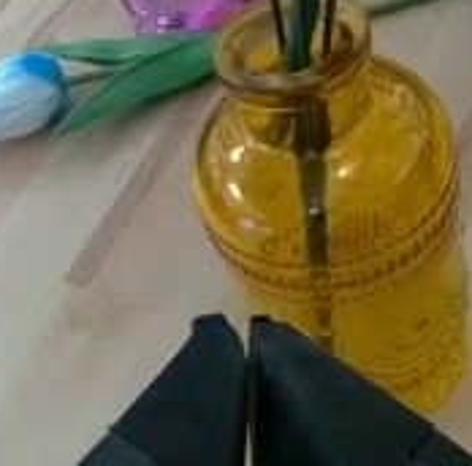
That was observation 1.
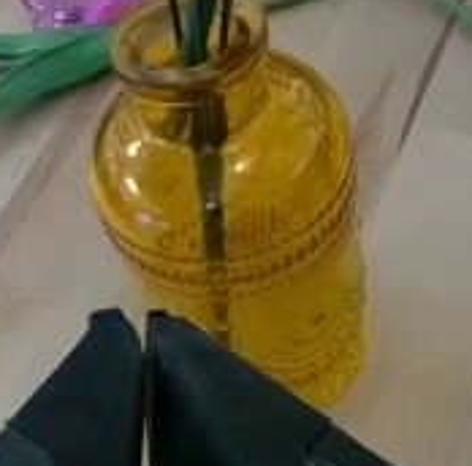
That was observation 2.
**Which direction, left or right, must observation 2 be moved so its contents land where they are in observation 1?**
right

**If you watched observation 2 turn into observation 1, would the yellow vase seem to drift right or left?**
right

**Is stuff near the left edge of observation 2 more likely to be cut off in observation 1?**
no

